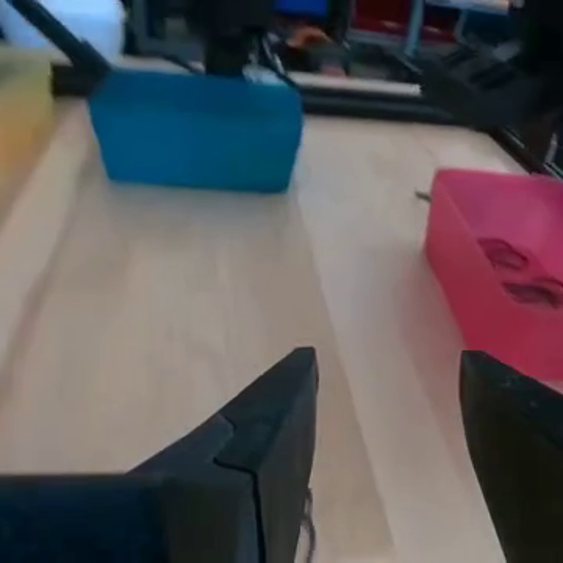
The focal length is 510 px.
Operator: On which side of the red basket at (537, 235) does the gripper appear in the picture, right or left?
A) right B) left
Robot: B
Operator: To line up with the blue basket at (197, 132), should the gripper slide right or left?
A) right B) left
Robot: B
Operator: Picture-wise, does getting the blue basket at (197, 132) to the red basket at (537, 235) require moving it down or up?
A) down B) up
Robot: A
